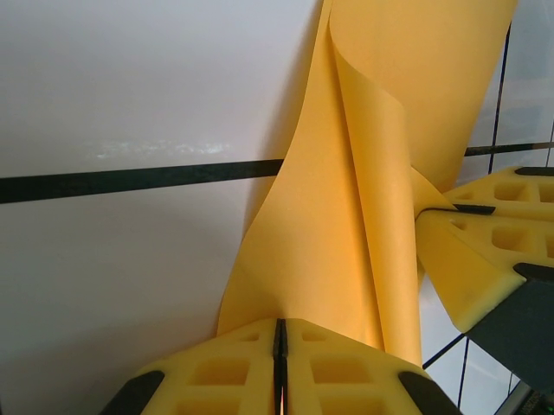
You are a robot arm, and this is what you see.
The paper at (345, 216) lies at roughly 10.3 cm from the camera.
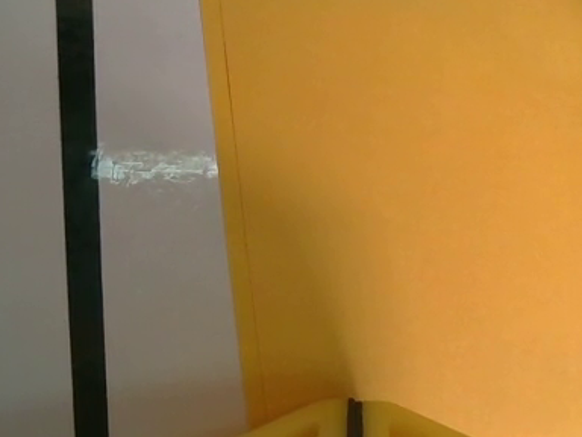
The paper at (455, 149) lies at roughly 9.8 cm from the camera.
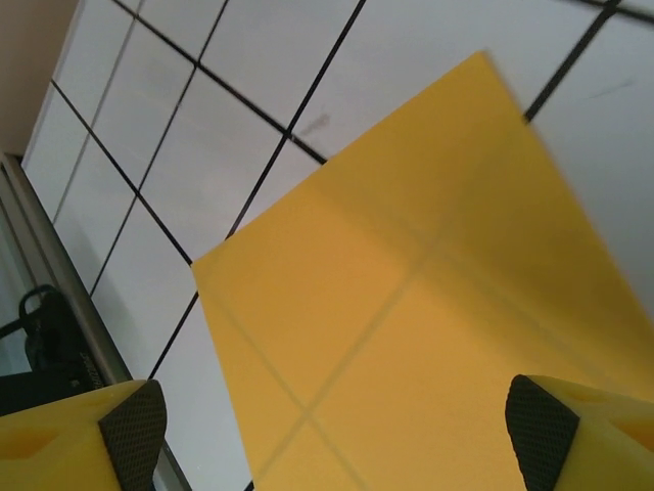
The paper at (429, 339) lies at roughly 16.1 cm from the camera.
